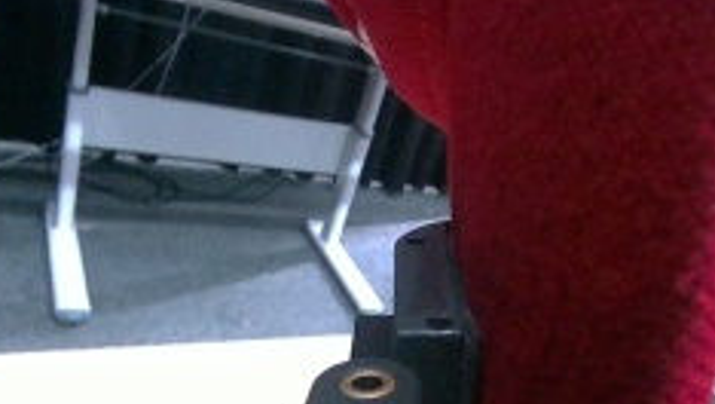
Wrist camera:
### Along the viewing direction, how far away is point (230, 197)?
2.0 meters

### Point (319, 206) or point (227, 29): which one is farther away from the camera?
point (319, 206)

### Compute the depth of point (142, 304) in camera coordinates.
1.4 meters

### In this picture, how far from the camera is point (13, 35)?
1.7 meters

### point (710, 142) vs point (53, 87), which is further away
point (53, 87)

